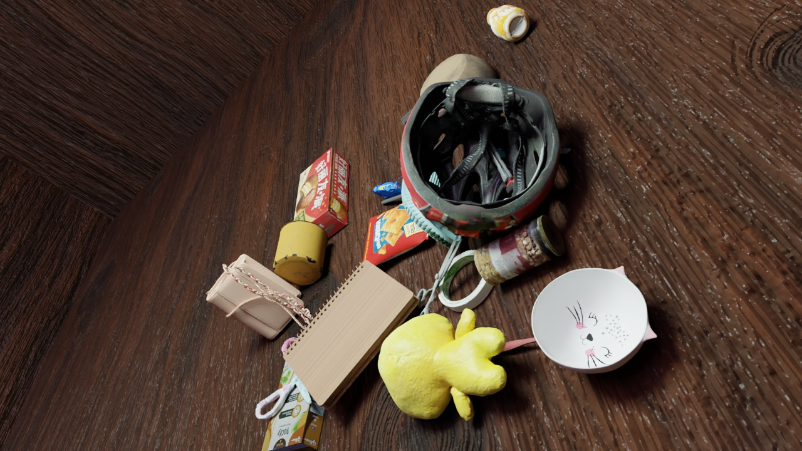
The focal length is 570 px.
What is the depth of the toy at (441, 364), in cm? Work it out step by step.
Edge pixels: (377, 367), (503, 368)
Actual span parallel to the image plane: about 15.7 cm
Span in pixels = sqrt((503 - 377)^2 + (368 - 367)^2) = 126 px
Distance from the camera = focal length * actual span / span in pixels = 570 * 15.7 / 126 = 71.0 cm
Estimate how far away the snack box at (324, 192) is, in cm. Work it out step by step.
Edge pixels: (332, 148), (321, 227)
Actual span parallel to the image plane: about 18.0 cm
Span in pixels = sqrt((332 - 321)^2 + (227 - 148)^2) = 80 px
Distance from the camera = focal length * actual span / span in pixels = 570 * 18.0 / 80 = 128.2 cm
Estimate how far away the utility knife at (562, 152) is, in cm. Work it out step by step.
Edge pixels: (498, 153), (570, 151)
Actual span parallel to the image plane: about 11.2 cm
Span in pixels = sqrt((570 - 498)^2 + (153 - 151)^2) = 72 px
Distance from the camera = focal length * actual span / span in pixels = 570 * 11.2 / 72 = 88.7 cm
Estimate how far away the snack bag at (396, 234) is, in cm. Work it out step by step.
Edge pixels: (363, 258), (423, 230)
Actual span parallel to the image plane: about 11.5 cm
Span in pixels = sqrt((423 - 363)^2 + (258 - 230)^2) = 66 px
Distance from the camera = focal length * actual span / span in pixels = 570 * 11.5 / 66 = 99.3 cm
